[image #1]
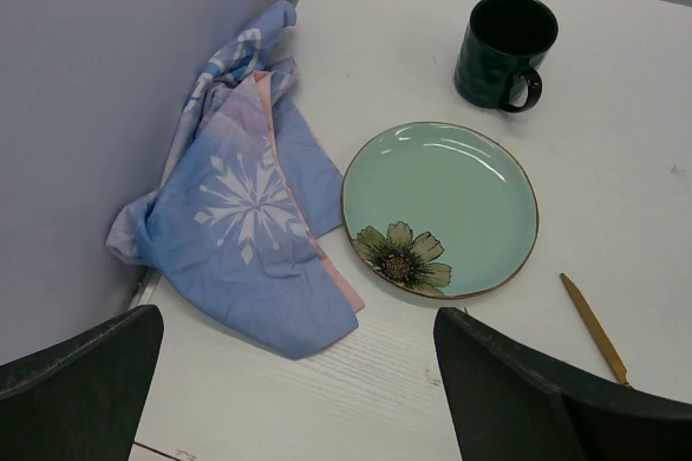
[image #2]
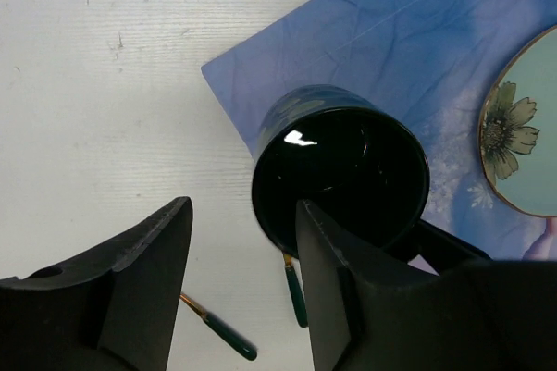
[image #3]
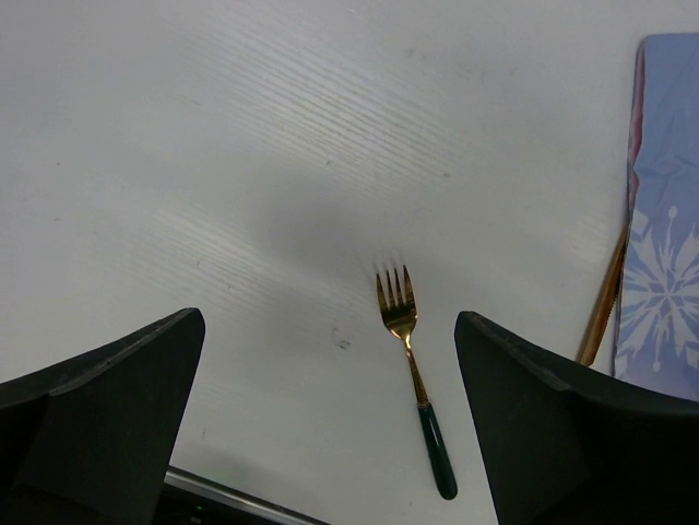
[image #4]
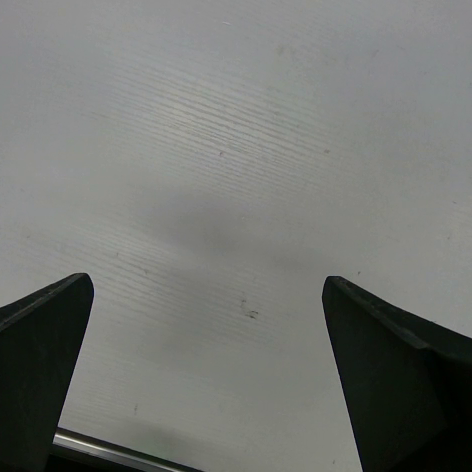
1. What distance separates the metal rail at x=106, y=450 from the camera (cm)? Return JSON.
{"value_cm": 30.7}
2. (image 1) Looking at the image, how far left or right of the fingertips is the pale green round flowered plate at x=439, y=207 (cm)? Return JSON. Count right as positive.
{"right_cm": 13.3}
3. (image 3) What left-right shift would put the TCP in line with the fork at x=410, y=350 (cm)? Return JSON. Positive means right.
{"right_cm": 4.9}
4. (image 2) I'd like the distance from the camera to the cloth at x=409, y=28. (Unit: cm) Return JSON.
{"value_cm": 32.9}
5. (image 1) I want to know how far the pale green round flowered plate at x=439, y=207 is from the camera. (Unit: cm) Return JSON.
{"value_cm": 47.9}
